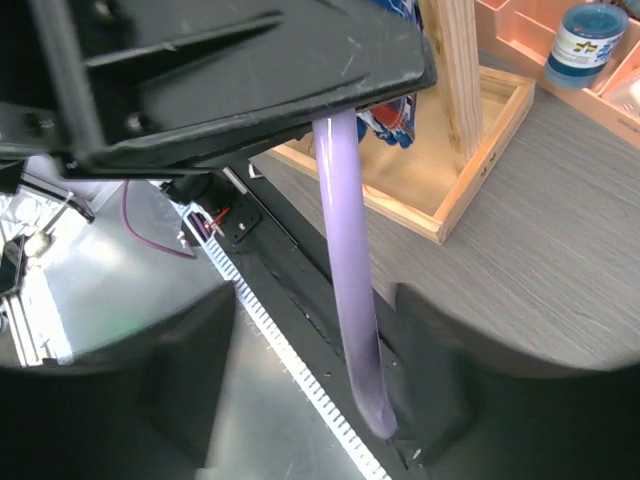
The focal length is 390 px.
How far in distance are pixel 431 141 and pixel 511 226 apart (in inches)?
6.81

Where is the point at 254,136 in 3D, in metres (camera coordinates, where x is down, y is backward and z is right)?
(-0.028, -0.105, -0.018)

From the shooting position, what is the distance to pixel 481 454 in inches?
2.99

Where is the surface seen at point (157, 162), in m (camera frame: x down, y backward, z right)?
(-0.022, -0.110, -0.046)

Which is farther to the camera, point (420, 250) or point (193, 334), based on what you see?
point (420, 250)

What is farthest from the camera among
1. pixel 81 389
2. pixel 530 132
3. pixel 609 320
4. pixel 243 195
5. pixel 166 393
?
pixel 243 195

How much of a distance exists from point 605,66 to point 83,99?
1.843 ft

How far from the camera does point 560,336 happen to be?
0.443 m

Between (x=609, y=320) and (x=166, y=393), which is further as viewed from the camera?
(x=609, y=320)

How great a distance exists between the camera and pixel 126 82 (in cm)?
10.5

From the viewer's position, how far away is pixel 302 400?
54.2cm

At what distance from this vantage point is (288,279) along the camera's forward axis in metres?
0.610

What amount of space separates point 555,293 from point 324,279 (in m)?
0.301

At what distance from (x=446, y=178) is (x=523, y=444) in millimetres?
530

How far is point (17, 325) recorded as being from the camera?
0.857 metres

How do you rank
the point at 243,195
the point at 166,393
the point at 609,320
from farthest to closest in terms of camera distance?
the point at 243,195, the point at 609,320, the point at 166,393

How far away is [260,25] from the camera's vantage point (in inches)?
3.72

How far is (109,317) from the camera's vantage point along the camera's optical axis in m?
0.748

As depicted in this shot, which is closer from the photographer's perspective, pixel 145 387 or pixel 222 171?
pixel 145 387

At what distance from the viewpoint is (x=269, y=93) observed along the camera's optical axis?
0.097 metres

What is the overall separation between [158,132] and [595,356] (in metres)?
0.494

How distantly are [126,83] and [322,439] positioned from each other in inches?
20.27

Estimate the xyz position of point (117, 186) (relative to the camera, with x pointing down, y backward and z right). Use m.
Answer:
(-0.118, -0.866, -0.454)
